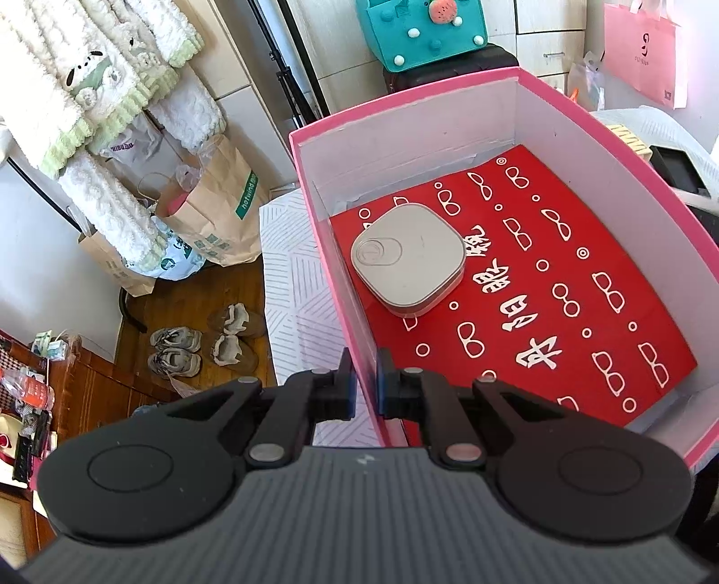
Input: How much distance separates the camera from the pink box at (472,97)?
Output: That's 24.2 cm.
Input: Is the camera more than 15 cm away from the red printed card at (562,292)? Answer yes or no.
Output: Yes
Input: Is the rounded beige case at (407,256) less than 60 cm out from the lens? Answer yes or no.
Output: Yes
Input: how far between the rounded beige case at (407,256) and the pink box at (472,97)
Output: The distance is about 14.9 cm.
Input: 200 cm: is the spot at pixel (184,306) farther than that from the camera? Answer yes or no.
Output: No
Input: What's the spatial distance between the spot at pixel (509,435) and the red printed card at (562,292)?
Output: I'd say 18.0 cm.
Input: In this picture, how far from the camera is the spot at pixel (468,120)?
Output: Roughly 25.9 cm from the viewpoint.
